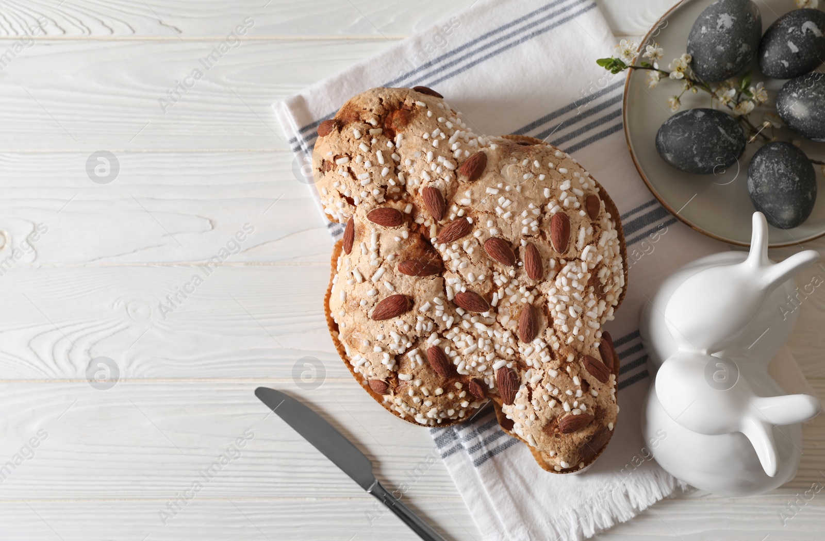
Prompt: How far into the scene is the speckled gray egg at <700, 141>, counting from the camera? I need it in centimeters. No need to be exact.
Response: 41cm.

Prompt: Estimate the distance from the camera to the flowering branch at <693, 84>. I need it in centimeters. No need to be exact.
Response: 43cm.

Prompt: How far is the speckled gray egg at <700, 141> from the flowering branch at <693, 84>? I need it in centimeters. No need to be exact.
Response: 5cm.

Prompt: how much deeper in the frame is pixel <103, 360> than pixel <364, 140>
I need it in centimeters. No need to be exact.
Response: 8cm.

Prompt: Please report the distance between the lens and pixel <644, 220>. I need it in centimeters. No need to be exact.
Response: 45cm.

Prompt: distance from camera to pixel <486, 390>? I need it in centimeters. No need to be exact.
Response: 40cm.

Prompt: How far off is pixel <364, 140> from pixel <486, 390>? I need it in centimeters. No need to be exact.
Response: 17cm.

